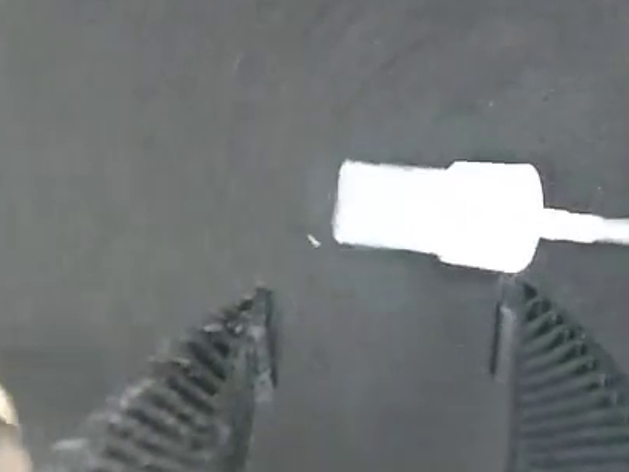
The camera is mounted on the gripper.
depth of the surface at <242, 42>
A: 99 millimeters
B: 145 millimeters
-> B
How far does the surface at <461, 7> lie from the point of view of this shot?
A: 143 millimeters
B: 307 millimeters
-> A
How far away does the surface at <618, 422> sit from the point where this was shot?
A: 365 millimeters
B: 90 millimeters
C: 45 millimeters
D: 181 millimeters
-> B
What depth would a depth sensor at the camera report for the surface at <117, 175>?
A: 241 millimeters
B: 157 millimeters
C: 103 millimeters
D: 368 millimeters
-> B
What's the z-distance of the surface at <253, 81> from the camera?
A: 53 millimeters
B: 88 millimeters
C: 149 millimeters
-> C
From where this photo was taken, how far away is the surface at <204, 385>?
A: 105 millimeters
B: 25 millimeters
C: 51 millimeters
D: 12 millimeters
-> A
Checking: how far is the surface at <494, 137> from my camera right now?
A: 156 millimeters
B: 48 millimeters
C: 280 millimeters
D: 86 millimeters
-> A
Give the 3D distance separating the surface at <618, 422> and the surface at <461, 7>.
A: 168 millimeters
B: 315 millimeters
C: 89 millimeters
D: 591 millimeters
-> C
